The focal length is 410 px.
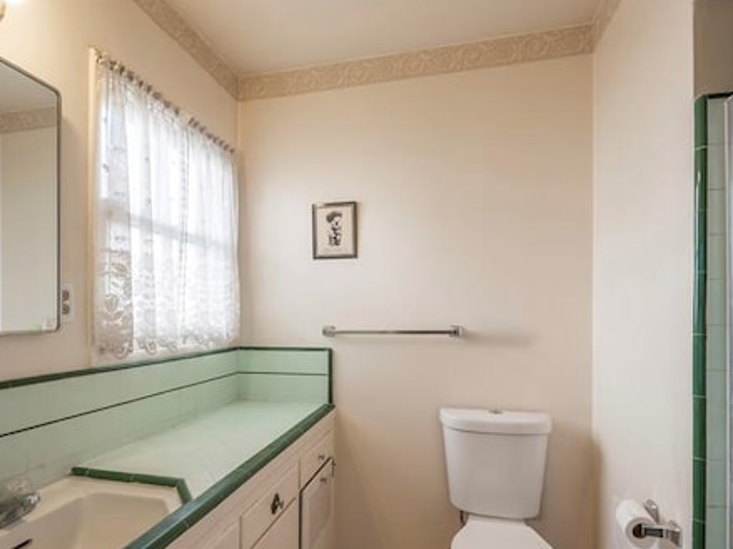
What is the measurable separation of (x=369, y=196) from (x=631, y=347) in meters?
1.24

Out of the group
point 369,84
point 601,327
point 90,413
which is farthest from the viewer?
point 369,84

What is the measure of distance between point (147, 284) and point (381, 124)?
4.30 feet

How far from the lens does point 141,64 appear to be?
1542 mm

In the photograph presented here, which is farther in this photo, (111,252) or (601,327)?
(601,327)

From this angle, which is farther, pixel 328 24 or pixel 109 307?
pixel 328 24

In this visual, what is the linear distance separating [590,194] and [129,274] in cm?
187

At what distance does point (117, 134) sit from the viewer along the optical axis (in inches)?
53.0

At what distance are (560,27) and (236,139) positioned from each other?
1.58 m

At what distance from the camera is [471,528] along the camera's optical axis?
157cm

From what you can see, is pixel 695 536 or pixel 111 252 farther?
pixel 111 252

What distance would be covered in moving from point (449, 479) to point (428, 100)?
174cm

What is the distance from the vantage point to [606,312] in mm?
1671

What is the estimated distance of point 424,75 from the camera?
206 cm

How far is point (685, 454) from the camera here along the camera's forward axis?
112 cm

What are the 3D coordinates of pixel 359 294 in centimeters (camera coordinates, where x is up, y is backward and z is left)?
(-11, -202, 4)

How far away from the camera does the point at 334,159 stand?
209 cm

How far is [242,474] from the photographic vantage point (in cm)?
107

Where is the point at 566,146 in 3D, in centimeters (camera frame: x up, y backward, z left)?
(55, -191, -86)

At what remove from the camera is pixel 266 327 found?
209 cm

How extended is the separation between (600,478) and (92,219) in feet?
7.01

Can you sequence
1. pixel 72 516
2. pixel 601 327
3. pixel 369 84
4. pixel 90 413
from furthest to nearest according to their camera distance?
1. pixel 369 84
2. pixel 601 327
3. pixel 90 413
4. pixel 72 516

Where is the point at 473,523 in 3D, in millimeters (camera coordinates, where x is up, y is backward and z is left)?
(-1001, -1609, -419)
